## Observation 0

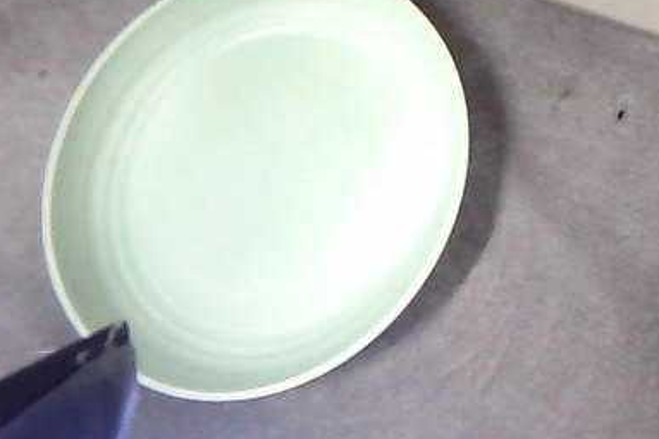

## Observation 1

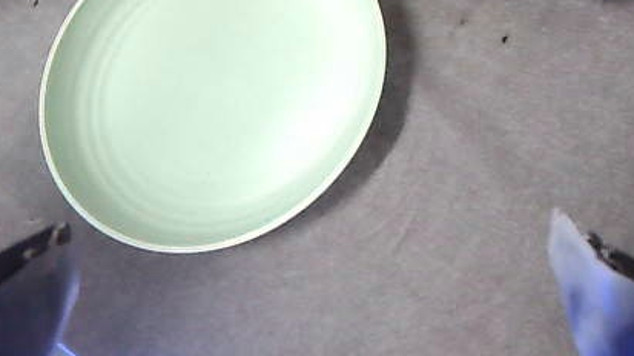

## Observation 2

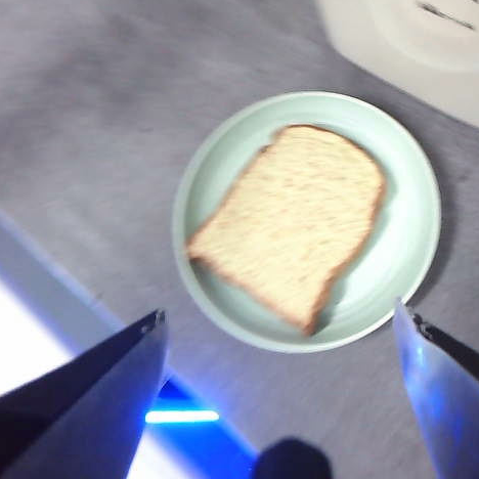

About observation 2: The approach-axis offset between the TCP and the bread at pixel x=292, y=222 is 21 cm.
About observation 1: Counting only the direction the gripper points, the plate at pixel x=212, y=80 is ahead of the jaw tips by 25 cm.
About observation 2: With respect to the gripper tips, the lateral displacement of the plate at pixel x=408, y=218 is 9 cm to the right.
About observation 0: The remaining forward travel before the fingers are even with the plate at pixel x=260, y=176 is 21 cm.
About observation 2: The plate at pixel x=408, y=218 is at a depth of 34 cm.
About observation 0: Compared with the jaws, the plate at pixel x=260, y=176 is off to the left.
